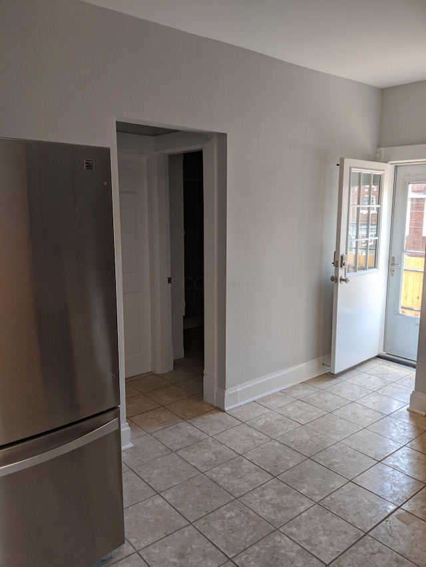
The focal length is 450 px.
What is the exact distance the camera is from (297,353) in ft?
13.3

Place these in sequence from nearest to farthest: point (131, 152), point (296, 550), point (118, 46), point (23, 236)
1. point (23, 236)
2. point (296, 550)
3. point (118, 46)
4. point (131, 152)

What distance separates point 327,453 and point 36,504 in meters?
1.92

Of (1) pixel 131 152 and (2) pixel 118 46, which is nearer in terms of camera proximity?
(2) pixel 118 46

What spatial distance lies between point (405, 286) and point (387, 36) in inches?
98.0

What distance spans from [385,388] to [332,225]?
1541 mm

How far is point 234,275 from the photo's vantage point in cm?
344

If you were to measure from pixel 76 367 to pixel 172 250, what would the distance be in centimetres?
269

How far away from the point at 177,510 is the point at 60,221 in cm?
167

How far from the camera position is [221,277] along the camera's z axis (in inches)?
135

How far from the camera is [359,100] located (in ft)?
13.9

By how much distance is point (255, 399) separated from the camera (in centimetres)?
373

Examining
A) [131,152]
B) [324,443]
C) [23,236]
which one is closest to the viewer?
[23,236]

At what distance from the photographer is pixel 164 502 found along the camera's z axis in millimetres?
2471

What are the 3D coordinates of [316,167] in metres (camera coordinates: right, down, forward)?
(0.90, -1.01, 3.89)

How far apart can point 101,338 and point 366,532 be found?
166 centimetres

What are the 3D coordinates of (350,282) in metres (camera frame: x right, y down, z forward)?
(1.28, -0.01, 4.16)

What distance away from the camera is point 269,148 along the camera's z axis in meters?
3.50

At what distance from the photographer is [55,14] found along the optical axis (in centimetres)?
233

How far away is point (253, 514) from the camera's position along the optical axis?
2.38 meters

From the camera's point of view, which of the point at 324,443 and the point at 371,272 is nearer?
the point at 324,443

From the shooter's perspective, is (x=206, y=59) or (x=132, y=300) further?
(x=132, y=300)

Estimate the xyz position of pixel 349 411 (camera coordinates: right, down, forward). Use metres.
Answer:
(1.08, 1.02, 3.54)
